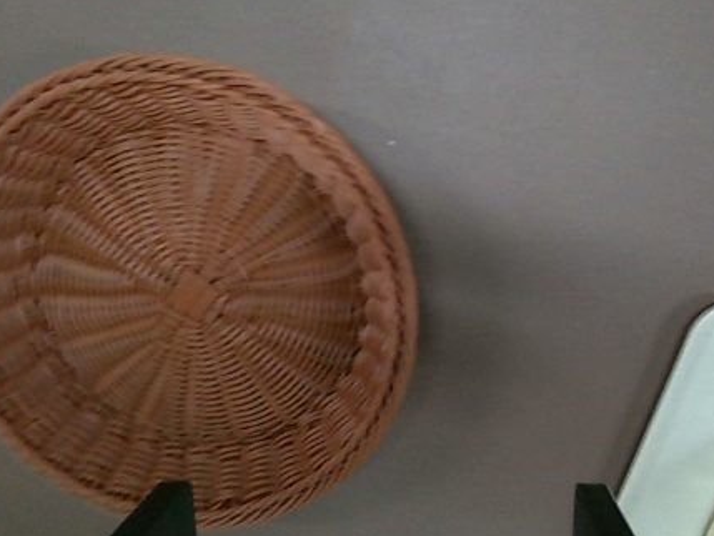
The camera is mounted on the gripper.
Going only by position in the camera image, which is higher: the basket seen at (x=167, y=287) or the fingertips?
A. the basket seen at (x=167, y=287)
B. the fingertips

A. the basket seen at (x=167, y=287)

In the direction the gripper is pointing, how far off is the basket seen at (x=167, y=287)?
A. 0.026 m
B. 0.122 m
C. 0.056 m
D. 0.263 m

D. 0.263 m

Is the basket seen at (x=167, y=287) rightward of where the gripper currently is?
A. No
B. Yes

A. No

